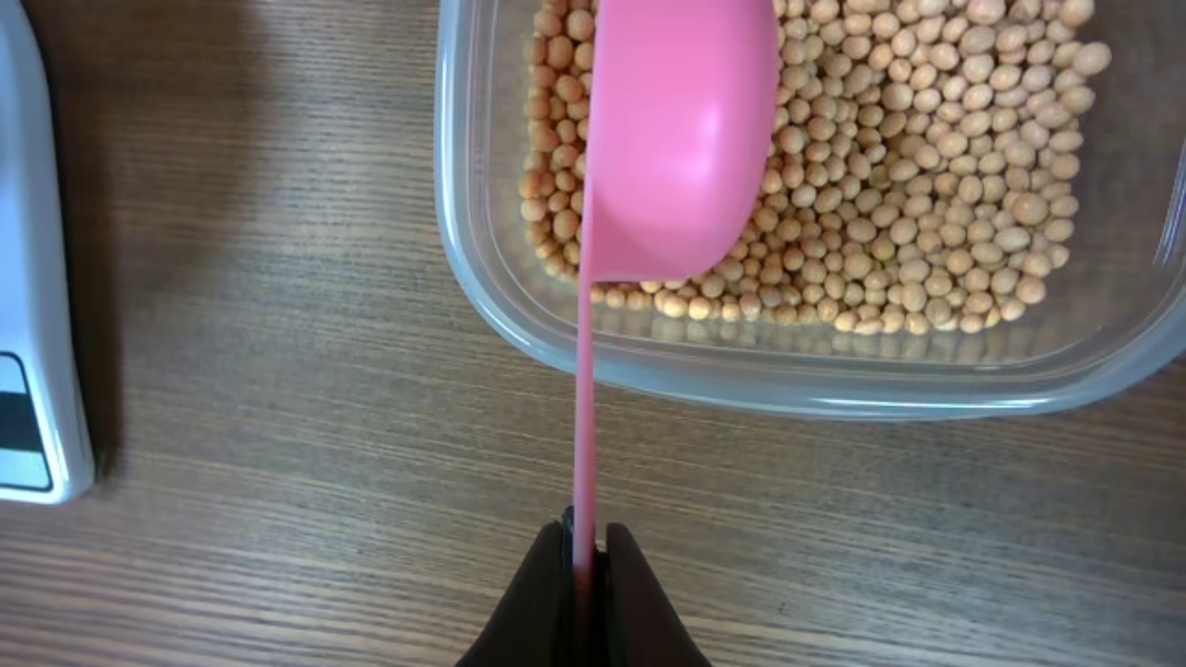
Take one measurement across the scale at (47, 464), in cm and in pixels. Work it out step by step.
True size ≈ 15.0 cm
Edge pixels: (47, 89), (47, 503)
Apparent size = 503 - 89 = 414 px
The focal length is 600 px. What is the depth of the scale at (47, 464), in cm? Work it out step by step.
Depth = focal length · true size / apparent size = 600 · 15.0 / 414 = 21.7 cm
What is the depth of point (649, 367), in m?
0.133
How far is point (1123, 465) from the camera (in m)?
0.192
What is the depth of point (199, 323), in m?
0.221
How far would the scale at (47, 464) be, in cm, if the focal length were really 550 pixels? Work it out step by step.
Depth = focal length · true size / apparent size = 550 · 15.0 / 414 = 19.9 cm
